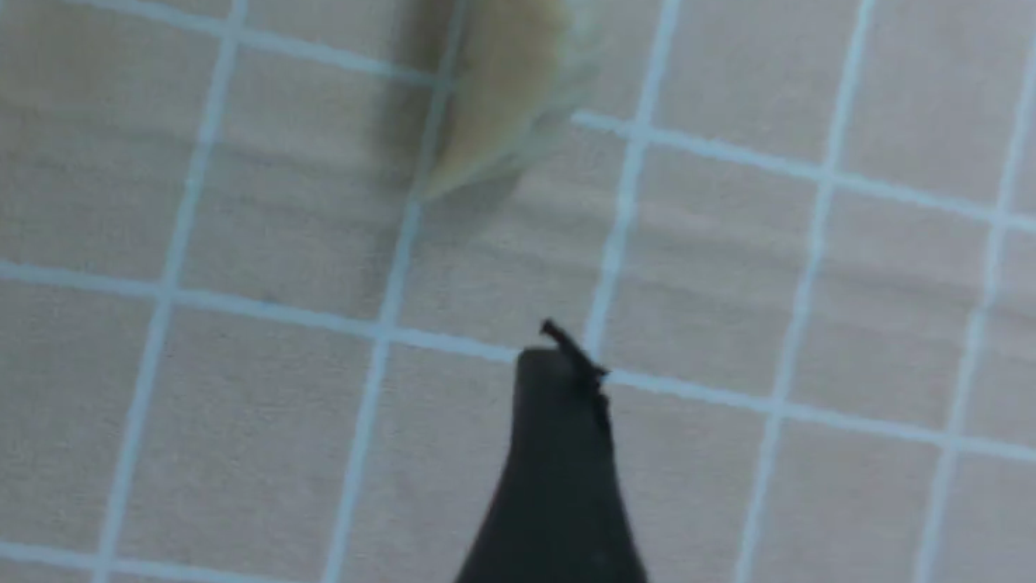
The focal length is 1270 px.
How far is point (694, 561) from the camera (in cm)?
25.0
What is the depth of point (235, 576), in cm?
22.9
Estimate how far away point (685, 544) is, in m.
0.250
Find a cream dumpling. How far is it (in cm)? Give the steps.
Position in the image: (508, 37)
Edge pixels: (463, 39), (600, 50)
Size in pixels = √((600 − 463)² + (50 − 39)²) = 137 px
True size ≈ 2.8 cm
Distance from the camera = focal length × true size ÷ size in pixels = 1270 × 2.8 ÷ 137 = 26.0 cm
